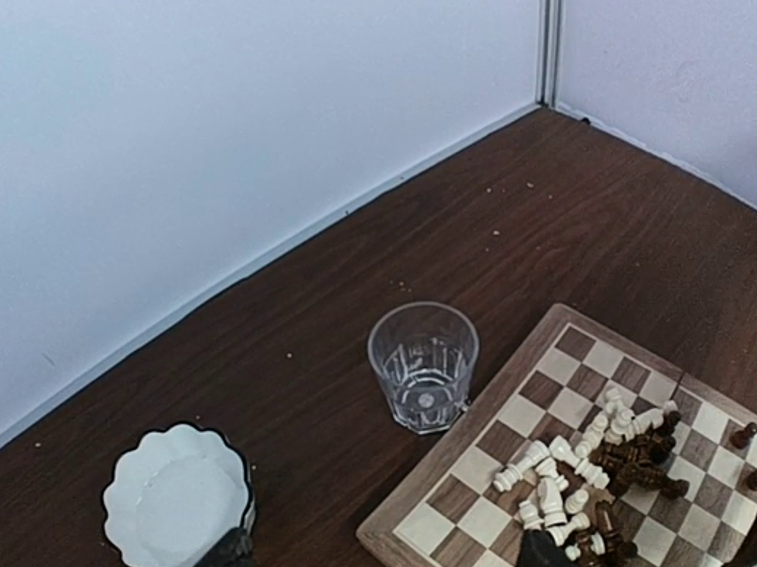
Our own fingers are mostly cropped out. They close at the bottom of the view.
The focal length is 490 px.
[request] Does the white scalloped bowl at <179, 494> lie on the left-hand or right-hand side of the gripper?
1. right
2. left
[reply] 2
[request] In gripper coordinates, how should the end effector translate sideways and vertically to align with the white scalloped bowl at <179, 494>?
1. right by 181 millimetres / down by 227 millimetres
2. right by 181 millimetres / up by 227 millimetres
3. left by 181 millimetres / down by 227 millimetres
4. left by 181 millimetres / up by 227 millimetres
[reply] 3
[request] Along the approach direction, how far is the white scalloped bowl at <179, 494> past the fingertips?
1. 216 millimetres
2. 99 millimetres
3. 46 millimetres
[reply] 1
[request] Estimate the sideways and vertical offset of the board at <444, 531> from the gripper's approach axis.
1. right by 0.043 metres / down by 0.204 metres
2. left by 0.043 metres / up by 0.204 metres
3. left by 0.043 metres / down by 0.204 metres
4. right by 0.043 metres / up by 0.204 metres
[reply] 1
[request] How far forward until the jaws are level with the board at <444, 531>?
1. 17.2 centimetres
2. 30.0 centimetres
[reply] 1
